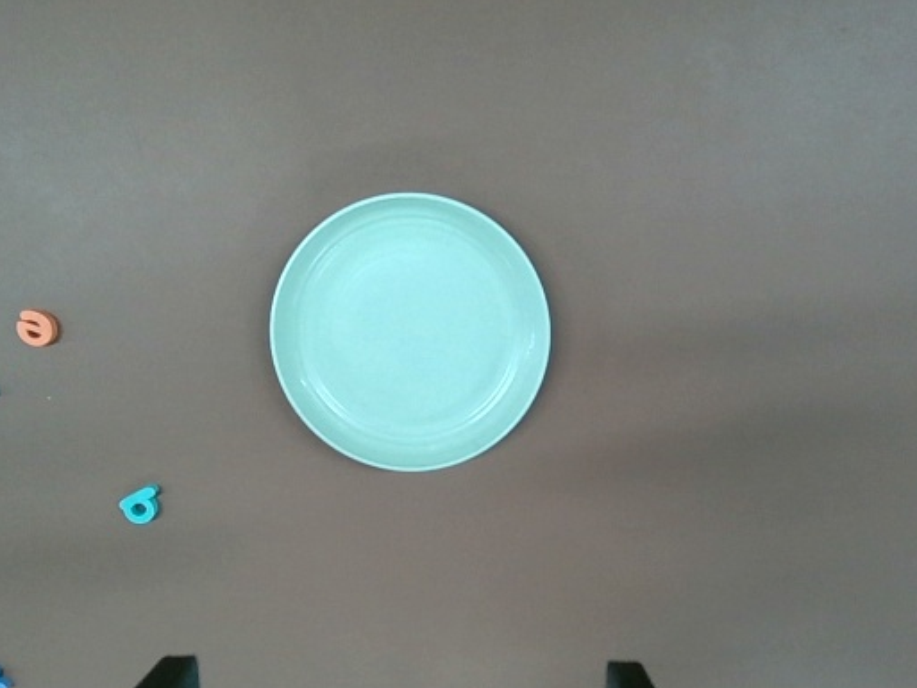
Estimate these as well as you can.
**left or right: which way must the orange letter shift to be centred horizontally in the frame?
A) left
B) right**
B

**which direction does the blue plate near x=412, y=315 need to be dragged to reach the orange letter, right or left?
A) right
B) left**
B

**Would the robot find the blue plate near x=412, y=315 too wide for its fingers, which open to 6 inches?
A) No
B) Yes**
B

